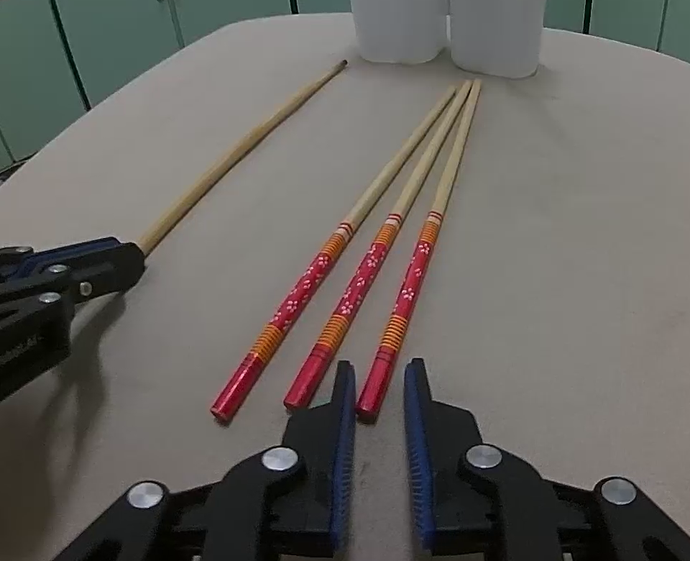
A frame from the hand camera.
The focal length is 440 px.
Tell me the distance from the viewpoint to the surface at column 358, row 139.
about 23.0 cm
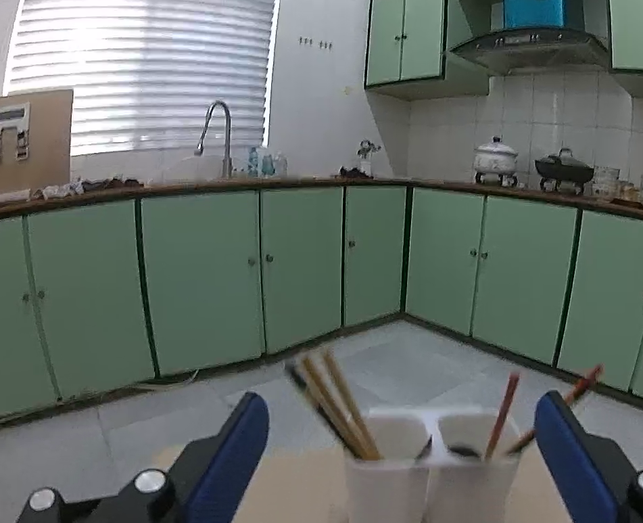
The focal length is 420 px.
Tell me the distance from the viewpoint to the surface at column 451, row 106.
about 250.0 cm
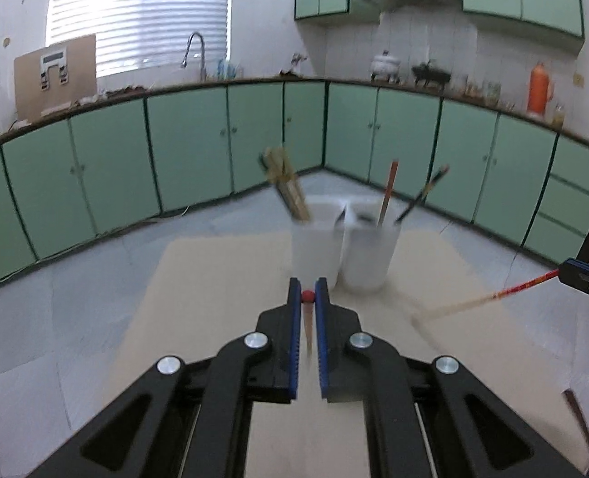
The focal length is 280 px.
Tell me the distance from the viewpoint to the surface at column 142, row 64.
about 146.1 cm
